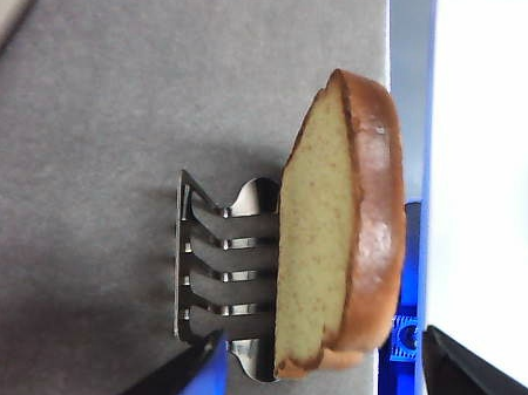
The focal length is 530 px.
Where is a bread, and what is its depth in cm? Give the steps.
Position in the image: (342, 190)
Endpoints: (337, 367), (347, 71)
Span in the image = √((347 − 337)² + (367 − 71)²) = 296 px
Real span ≈ 10.2 cm
Distance from the camera = focal length × real span / span in the image = 530 × 10.2 / 296 = 18.3 cm
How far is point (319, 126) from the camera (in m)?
0.201
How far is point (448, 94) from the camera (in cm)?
33.2
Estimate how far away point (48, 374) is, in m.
0.279
